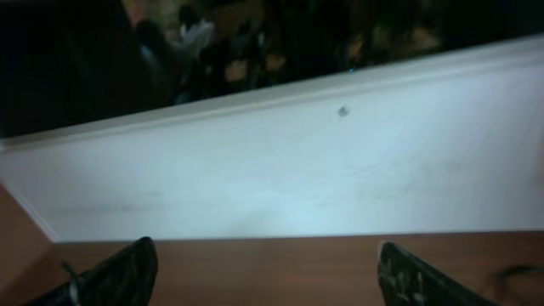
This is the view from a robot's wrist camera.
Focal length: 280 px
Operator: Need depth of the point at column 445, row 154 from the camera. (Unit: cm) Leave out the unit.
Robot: 54.9
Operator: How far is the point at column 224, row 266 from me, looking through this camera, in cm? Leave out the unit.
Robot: 70.7
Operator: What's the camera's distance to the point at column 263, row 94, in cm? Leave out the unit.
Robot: 58.2
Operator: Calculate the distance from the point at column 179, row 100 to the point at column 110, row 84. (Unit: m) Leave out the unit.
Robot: 0.209
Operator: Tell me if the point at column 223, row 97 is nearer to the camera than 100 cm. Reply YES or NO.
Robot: YES
